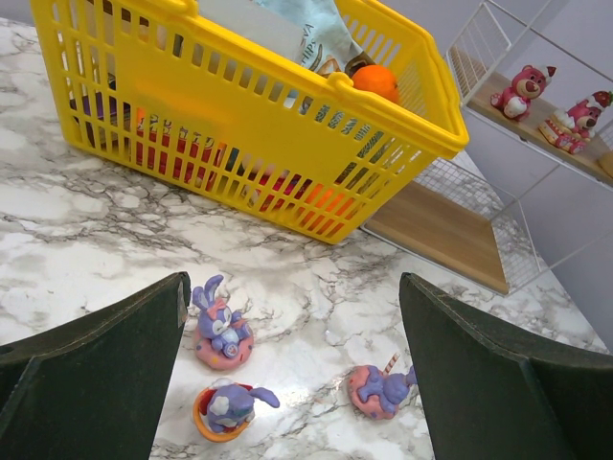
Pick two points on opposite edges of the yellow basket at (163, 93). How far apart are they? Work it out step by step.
Actual size ≈ 45.2 cm
Edge pixels: (60, 121), (463, 121)
Size in the image = 463 - 60 = 403 px
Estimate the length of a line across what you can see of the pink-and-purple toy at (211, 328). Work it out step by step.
Actual size ≈ 5.2 cm
Edge pixels: (194, 338), (240, 313)
Size in the image = √((240 - 194)² + (338 - 313)²) = 52 px
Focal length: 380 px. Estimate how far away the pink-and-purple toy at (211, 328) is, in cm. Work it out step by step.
Depth = focal length · actual size / size in the image = 380 · 5.2 / 52 = 38.0 cm
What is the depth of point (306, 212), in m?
0.494
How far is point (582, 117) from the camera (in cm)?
44.1
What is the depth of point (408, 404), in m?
0.447
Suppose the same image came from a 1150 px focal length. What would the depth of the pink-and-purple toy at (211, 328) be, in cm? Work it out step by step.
Depth = focal length · actual size / size in the image = 1150 · 5.2 / 52 = 115.0 cm
